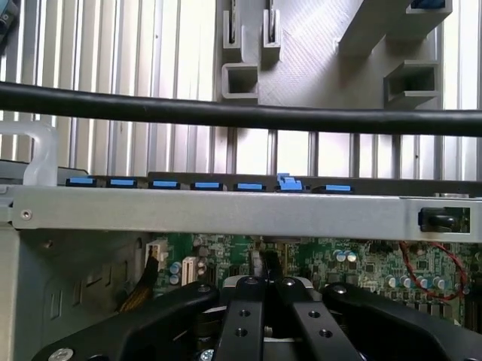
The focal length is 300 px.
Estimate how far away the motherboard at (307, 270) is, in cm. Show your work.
Real span ≈ 26.3 cm
Edges: (155, 255), (459, 285)
Span in the image = √((459 - 155)² + (285 - 255)²) = 305 px
Depth = focal length · real span / span in the image = 300 · 26.3 / 305 = 25.9 cm
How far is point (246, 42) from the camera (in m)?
0.285
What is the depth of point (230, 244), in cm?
26.8
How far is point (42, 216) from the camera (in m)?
0.119
